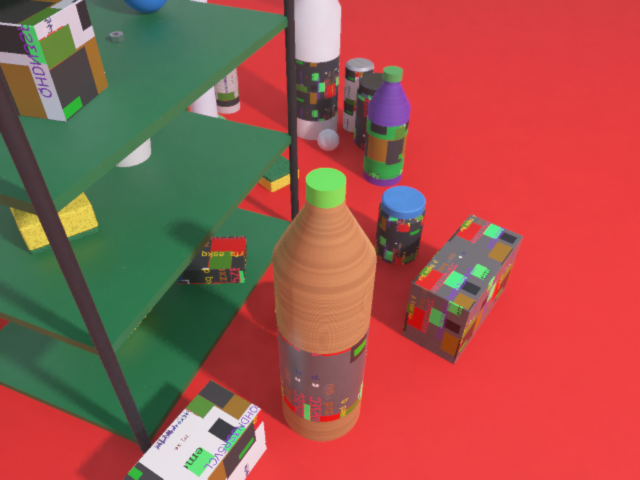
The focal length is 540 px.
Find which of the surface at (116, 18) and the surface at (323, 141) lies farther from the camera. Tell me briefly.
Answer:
It's the surface at (323, 141).
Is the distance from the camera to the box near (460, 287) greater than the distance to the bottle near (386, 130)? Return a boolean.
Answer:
false
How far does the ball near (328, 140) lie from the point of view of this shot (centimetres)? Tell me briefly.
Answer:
About 97.5 centimetres.
